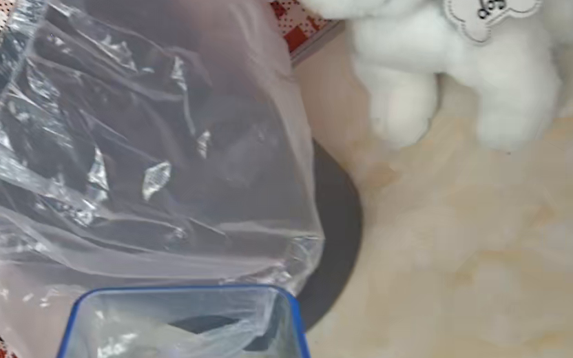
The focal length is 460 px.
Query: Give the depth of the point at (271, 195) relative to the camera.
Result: 10.6 inches.
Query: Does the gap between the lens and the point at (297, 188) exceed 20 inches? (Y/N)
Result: N.
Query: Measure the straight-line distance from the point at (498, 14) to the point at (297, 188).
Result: 6.0 inches.
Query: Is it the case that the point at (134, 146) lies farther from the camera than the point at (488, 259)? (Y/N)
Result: N.
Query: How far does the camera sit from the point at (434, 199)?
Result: 15.2 inches.
